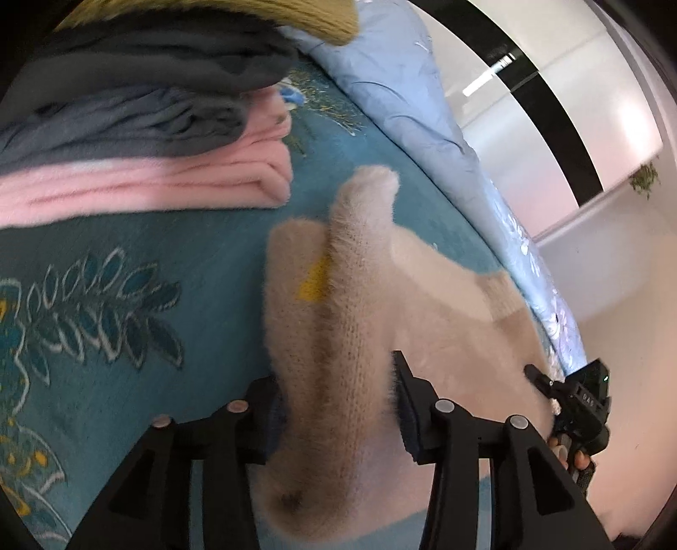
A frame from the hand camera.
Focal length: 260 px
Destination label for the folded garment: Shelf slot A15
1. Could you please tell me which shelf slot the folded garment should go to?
The folded garment should go to shelf slot A15.
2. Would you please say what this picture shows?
It shows black gripper jaws at a fuzzy beige garment lying on a blue-green patterned cover, near a stack of folded fabrics.
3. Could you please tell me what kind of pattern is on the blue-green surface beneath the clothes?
It has a leafy, floral pattern with pale outlines and touches of yellow.
4. Depth of the pale blue quilted duvet near (423, 127) from the viewer?
Looks like 45.4 centimetres.
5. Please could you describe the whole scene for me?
A fuzzy beige garment lies on a blue-green cover with a leafy pattern, with the black jaws of a gripper around part of it and another black gripper at its far end. A stack of folded fabrics in pink, grey and mustard tones sits at the upper left. Behind them are a shiny pale blue padded cover and glossy white panels with a black band.
